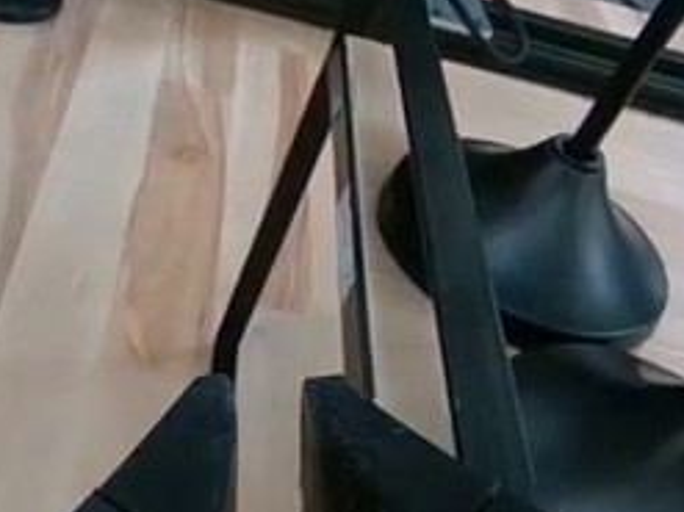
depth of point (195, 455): 8.1 cm
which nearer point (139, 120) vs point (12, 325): point (12, 325)
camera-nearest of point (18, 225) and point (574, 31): point (18, 225)
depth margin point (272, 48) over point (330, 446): 48.0 cm
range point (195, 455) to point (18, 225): 32.6 cm
